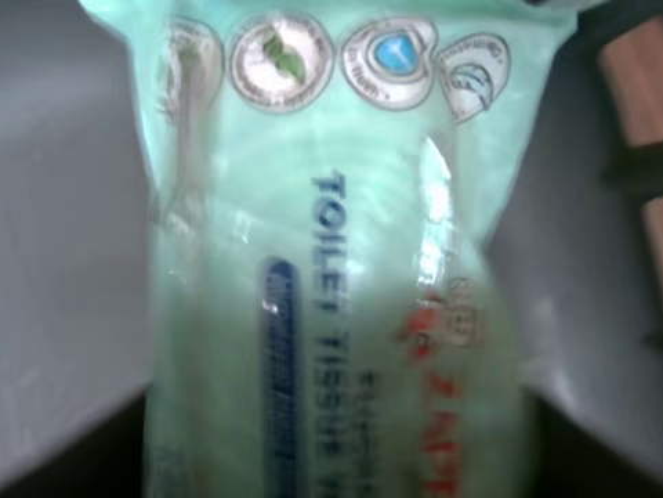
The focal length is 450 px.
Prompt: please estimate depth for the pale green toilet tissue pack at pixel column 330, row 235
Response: ~7.5cm

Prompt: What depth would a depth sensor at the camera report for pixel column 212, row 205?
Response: ~8.0cm

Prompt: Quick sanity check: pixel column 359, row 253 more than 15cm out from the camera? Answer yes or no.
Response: No

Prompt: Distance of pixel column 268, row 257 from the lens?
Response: ~7.5cm

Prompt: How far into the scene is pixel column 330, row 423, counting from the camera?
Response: ~7.3cm

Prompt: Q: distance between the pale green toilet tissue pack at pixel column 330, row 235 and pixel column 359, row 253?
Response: ~0.6cm

